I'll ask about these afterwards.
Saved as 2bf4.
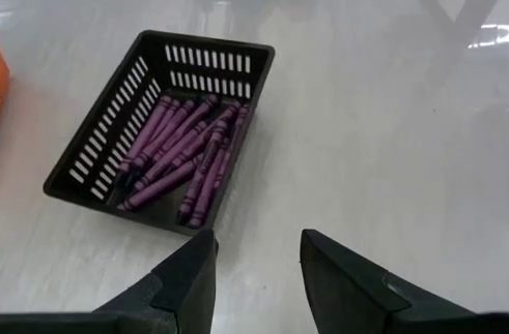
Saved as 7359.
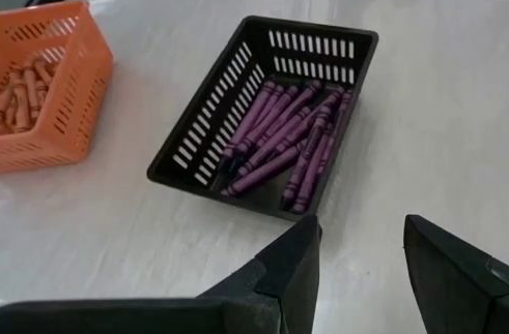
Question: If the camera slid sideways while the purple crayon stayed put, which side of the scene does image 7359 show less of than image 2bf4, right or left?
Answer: right

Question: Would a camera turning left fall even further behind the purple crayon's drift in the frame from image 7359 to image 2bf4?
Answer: no

